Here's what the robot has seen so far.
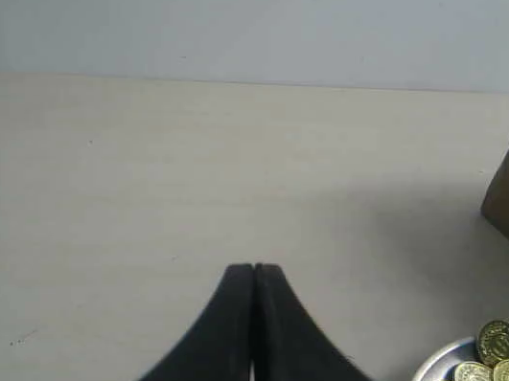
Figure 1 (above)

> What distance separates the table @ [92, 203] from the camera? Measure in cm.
41.8
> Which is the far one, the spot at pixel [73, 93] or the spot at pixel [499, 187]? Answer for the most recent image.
spot at pixel [73, 93]
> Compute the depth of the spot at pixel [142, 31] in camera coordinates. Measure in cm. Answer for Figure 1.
59.8
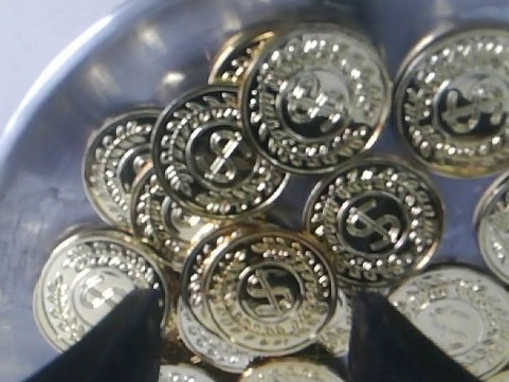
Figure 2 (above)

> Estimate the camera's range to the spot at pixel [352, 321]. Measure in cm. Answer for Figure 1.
33.8
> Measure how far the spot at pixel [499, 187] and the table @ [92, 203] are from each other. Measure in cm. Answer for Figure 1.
36.0
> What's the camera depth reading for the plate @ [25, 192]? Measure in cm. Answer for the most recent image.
12.7
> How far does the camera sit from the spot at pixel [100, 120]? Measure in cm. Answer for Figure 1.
53.7
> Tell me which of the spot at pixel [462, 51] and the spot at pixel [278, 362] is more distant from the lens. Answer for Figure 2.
spot at pixel [278, 362]
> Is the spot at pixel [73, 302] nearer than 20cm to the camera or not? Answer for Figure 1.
No
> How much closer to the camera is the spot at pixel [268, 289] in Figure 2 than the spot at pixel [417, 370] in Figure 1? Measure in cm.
18.4
